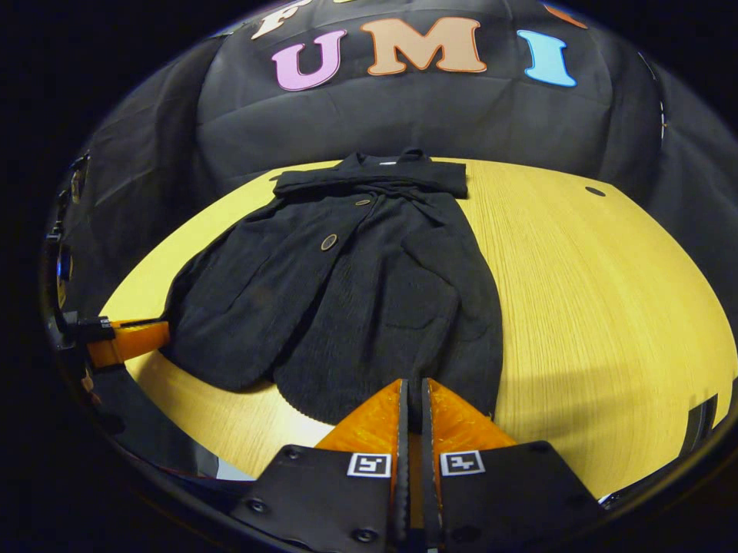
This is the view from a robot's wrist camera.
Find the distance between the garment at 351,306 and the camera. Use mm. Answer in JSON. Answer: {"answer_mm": 198}
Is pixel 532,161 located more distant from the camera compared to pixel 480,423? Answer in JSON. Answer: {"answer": true}
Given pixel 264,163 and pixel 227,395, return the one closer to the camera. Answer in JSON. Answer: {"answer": "pixel 227,395"}
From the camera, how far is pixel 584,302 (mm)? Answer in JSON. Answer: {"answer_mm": 167}
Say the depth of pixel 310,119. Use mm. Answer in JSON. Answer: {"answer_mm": 662}
